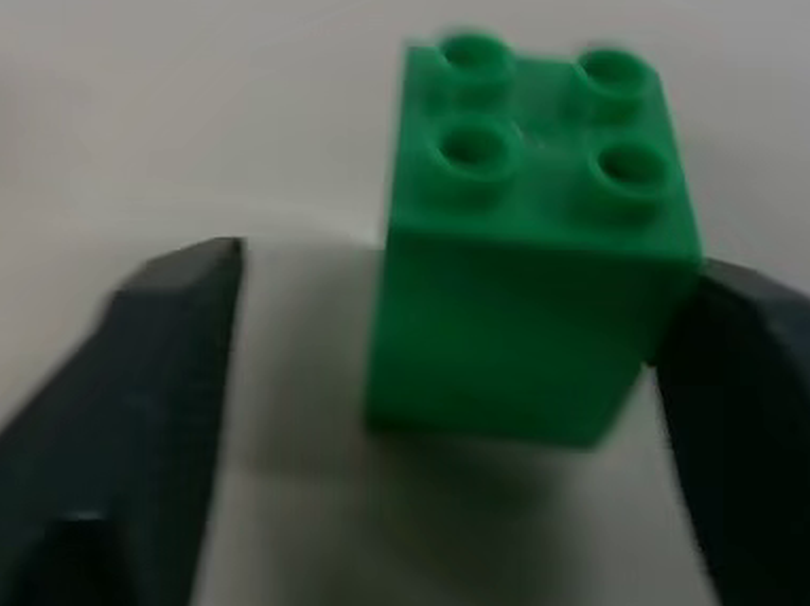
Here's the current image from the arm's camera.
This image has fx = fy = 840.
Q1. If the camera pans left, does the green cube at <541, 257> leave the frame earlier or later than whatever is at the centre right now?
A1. earlier

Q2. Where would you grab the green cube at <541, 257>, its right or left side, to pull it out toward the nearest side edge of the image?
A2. right

